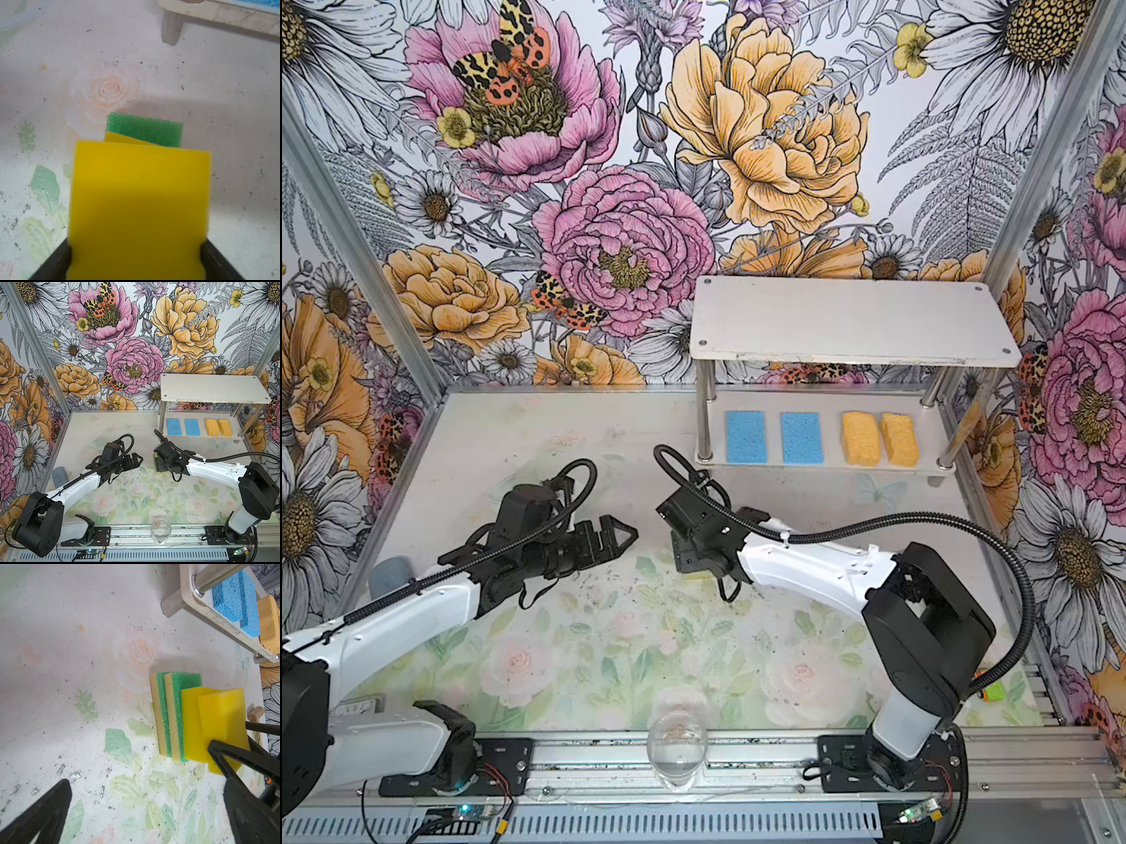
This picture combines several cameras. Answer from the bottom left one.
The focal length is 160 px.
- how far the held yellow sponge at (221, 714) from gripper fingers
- 11.4 cm
